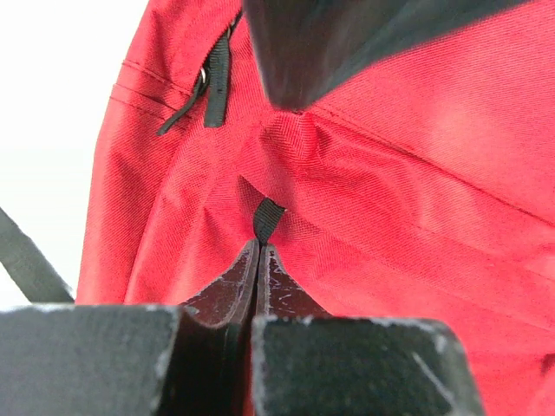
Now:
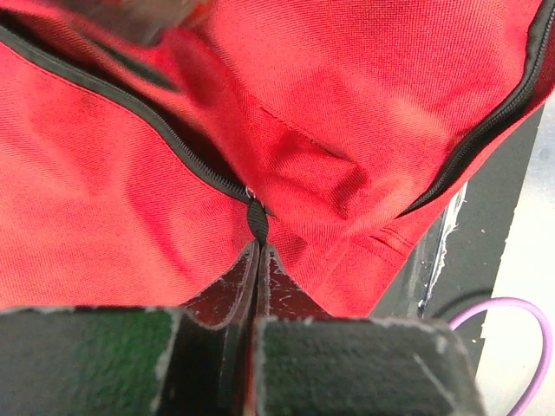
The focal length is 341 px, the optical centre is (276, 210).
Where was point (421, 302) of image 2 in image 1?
out of view
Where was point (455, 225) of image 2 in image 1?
out of view
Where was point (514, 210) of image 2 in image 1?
out of view
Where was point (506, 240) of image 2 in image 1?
out of view
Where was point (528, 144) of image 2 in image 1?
out of view
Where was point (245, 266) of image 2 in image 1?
on the gripper
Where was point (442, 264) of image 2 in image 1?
out of view
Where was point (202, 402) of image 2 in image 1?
on the gripper
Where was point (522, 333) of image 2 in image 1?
out of view
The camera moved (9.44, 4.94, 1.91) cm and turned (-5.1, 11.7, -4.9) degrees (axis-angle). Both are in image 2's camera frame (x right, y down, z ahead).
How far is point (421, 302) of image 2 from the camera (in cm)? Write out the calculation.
Same point in image 1: out of view, so can't triangulate
Depth by eye ≈ 27.7 cm
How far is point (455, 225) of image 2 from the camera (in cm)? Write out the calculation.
Same point in image 1: out of view, so can't triangulate
Depth by eye ≈ 26.3 cm
